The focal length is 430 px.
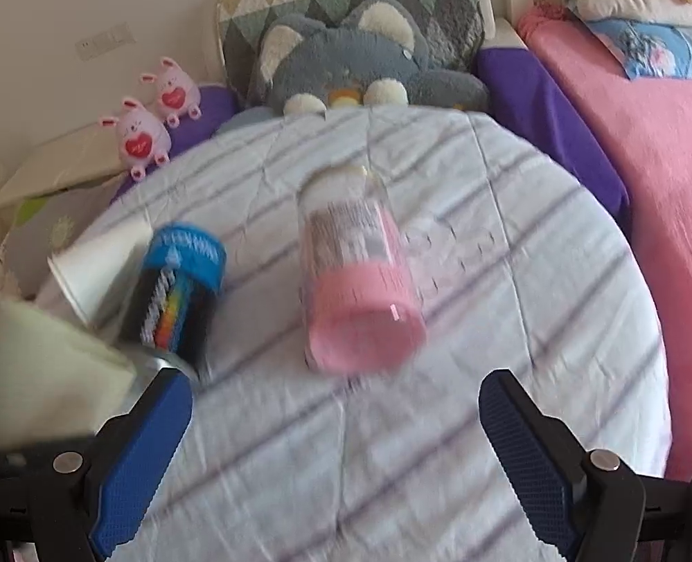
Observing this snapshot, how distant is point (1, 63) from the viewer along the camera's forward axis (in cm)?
115.4

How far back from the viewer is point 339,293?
8.79 inches

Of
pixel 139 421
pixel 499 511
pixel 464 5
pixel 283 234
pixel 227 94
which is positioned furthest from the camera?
pixel 227 94

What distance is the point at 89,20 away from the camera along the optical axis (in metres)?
1.070

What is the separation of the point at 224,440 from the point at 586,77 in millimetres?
912

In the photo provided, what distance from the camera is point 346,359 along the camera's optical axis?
9.57 inches

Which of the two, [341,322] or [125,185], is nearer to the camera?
[341,322]

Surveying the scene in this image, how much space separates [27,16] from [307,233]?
167.1 cm

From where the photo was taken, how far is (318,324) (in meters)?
0.223

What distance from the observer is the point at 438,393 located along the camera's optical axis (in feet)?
0.787

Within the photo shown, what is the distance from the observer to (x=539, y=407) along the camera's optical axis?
0.218 metres

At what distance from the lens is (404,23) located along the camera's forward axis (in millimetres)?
837

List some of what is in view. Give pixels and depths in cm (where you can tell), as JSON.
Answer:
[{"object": "pink band", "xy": [357, 274]}, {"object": "white paper cup", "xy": [93, 267], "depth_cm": 30.1}, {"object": "grey plush cat", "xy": [364, 66], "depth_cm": 84.6}, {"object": "blue-capped black can", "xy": [176, 295], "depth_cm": 26.5}]

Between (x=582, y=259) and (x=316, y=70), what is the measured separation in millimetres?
778

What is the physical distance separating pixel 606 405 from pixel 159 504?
0.275 metres

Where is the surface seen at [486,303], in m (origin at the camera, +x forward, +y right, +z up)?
(0.272, 0.093, -0.015)

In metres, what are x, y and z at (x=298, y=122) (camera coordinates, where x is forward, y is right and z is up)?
(0.483, -0.056, 0.188)

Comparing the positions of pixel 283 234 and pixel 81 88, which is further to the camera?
pixel 81 88
